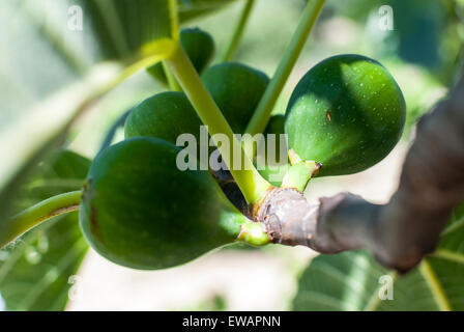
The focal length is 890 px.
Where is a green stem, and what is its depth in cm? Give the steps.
Position in the image: (219, 126)
Opposite edges: (173, 53), (258, 198)
Size in the image = sqrt((258 - 173)^2 + (198 - 53)^2) = 168 px
True size ≈ 4.5 cm
Depth = focal length * true size / size in the image = 890 * 4.5 / 168 = 23.8 cm
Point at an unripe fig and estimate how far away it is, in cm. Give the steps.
Position in the image: (152, 208)
Opposite edges: (86, 187), (239, 232)
Size in the image = sqrt((239 - 86)^2 + (232 - 187)^2) = 159 px
True size ≈ 4.1 cm
Depth = focal length * true size / size in the image = 890 * 4.1 / 159 = 22.9 cm
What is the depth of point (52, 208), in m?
0.24
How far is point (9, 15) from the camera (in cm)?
19.2
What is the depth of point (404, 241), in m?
0.17
